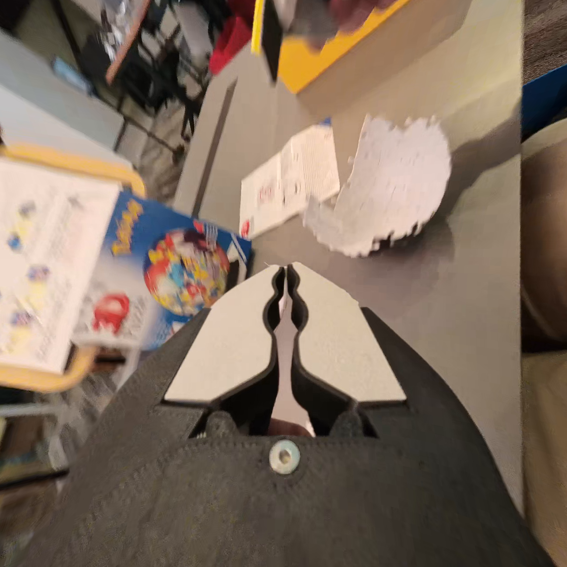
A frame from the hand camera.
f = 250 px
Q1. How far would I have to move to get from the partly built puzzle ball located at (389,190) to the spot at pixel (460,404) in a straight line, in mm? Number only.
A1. 262

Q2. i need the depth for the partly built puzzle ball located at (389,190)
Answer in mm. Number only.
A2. 274

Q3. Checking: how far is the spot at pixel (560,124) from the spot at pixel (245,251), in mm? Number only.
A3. 388

